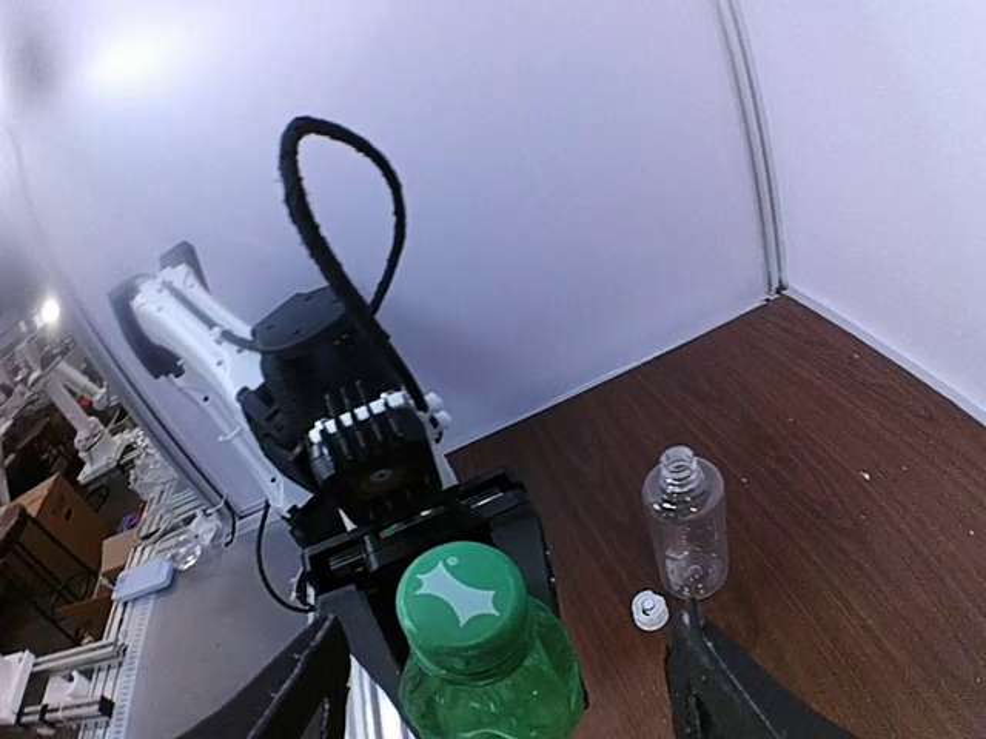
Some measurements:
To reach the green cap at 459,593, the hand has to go left.
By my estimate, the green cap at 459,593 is 4.2 inches from the camera.
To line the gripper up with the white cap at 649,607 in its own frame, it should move 5.2 inches right and 11.2 inches down.
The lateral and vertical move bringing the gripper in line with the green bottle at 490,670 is 0.2 inches left and 0.8 inches down.
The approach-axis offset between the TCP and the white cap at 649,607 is 9.5 inches.
